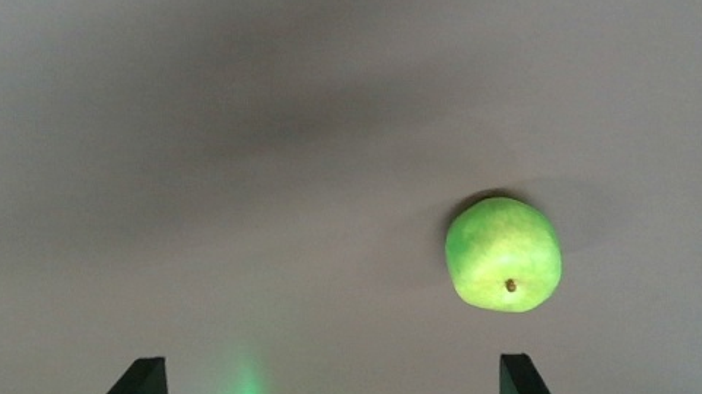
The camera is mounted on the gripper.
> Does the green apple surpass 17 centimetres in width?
nope
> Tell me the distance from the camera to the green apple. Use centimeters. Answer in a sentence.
The green apple sits about 37.4 centimetres away.
